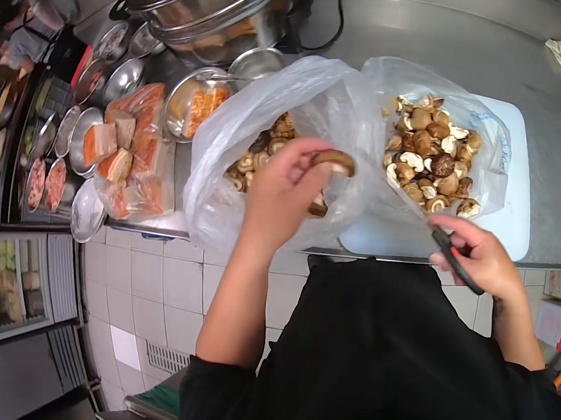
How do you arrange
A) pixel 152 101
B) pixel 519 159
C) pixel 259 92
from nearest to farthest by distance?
pixel 259 92 < pixel 519 159 < pixel 152 101

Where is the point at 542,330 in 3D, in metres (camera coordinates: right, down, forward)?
(1.515, 0.730, 0.934)

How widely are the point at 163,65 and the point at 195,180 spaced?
2.068 ft

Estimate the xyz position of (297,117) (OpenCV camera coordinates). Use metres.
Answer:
(0.020, -0.124, 0.353)

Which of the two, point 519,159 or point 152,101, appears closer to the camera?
point 519,159

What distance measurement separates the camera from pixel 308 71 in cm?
30.0

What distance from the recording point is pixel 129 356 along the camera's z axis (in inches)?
67.84

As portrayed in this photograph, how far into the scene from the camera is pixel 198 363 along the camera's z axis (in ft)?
1.051

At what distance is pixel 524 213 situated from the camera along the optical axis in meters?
0.381

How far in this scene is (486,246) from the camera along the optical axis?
253 millimetres

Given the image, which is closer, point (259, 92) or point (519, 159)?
point (259, 92)

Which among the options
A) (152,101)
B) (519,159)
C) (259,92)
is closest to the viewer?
(259,92)

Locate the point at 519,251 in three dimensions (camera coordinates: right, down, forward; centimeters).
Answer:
(47.0, 7.9, 38.5)

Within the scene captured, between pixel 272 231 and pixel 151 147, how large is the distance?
0.365 m

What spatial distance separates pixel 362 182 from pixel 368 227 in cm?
11.1

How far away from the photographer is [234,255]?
0.299m

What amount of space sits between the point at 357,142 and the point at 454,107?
260 millimetres

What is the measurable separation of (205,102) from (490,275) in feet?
1.858

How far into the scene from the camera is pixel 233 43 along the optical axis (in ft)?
1.618

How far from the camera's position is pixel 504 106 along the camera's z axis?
399 mm

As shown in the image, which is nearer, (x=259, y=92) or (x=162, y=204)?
(x=259, y=92)

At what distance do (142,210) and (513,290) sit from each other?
640 millimetres

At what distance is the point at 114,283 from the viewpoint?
70.21 inches
